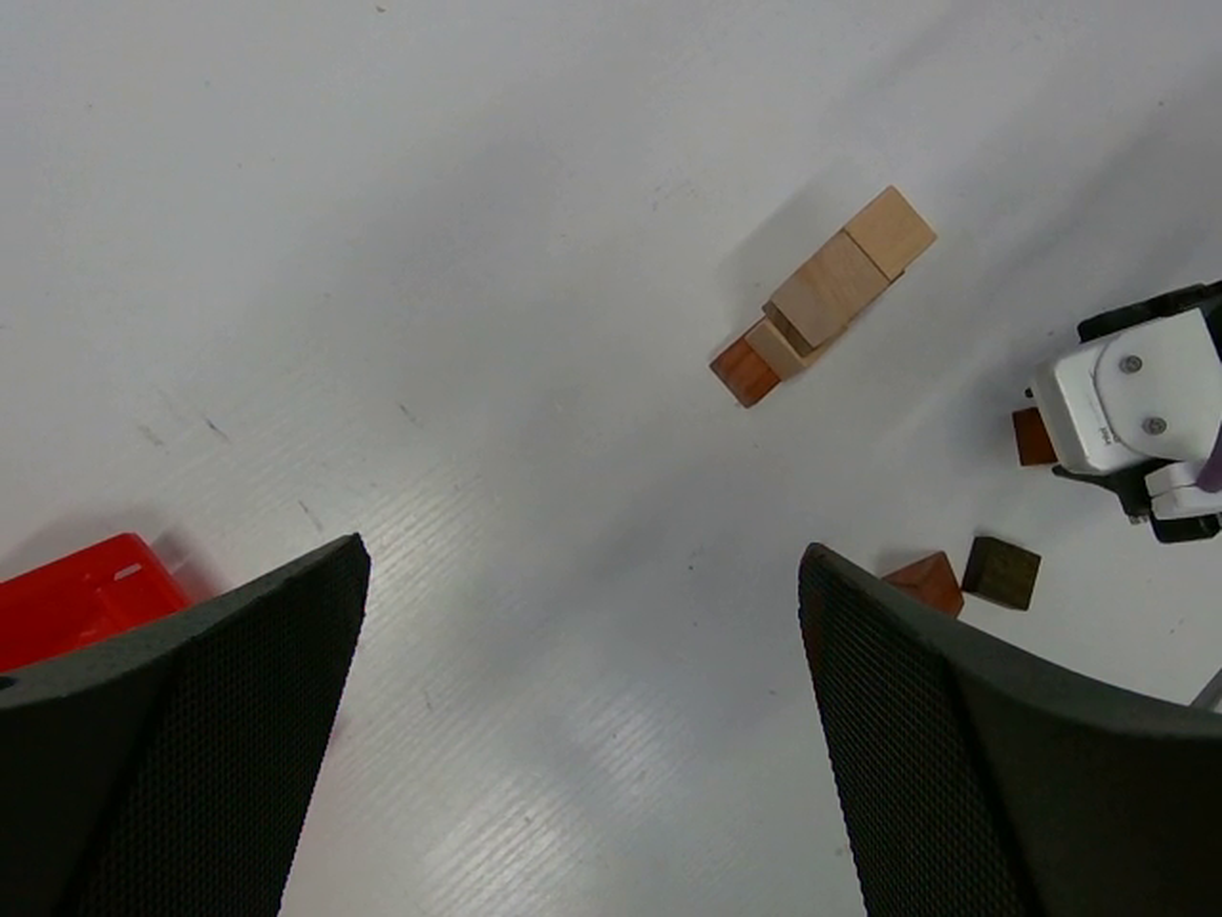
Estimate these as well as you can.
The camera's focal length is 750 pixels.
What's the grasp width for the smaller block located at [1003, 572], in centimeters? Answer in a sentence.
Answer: The smaller block located at [1003, 572] is approximately 3.2 centimeters in width.
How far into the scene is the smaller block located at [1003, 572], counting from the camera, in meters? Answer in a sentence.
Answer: Along the camera's viewing axis, the smaller block located at [1003, 572] is 0.373 meters out.
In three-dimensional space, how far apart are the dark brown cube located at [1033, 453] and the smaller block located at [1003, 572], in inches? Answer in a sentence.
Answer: Measured in 3D, the distance from the dark brown cube located at [1033, 453] to the smaller block located at [1003, 572] is 2.6 inches.
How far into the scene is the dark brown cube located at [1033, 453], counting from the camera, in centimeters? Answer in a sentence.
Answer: The distance between the lens and the dark brown cube located at [1033, 453] is 38.8 centimeters.
